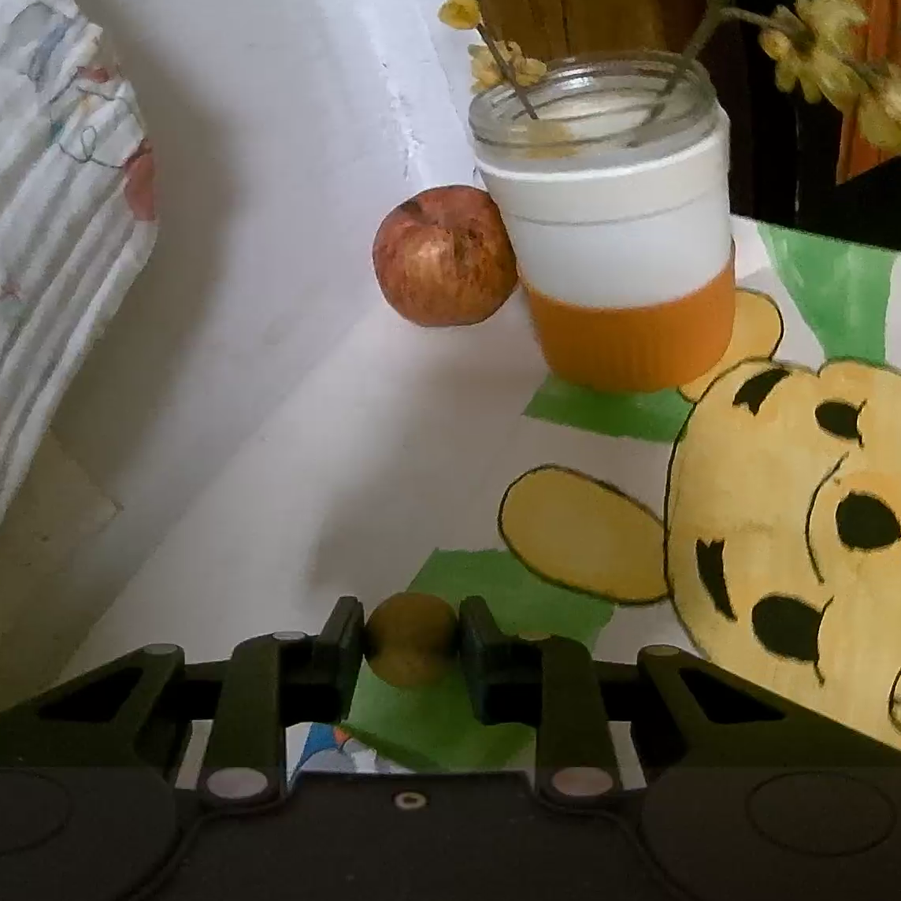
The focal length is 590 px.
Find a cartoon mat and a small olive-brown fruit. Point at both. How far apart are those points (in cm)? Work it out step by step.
Cartoon mat: pixel (877, 497), depth ≈ 14.7 cm
Small olive-brown fruit: pixel (410, 639), depth ≈ 13.0 cm
Difference across the image ≈ 15.5 cm
Depth difference = 14.7 − 13.0 = 1.7 cm
Straight-line distance = √(difference across the image² + depth difference²) = √(15.5² + 1.7²) = 15.6 cm
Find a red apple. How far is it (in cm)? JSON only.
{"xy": [444, 257], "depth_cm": 22.8}
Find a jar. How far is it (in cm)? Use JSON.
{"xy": [617, 245], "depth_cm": 16.0}
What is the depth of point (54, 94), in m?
0.122
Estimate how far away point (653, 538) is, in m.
0.172
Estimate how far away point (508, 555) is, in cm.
18.5
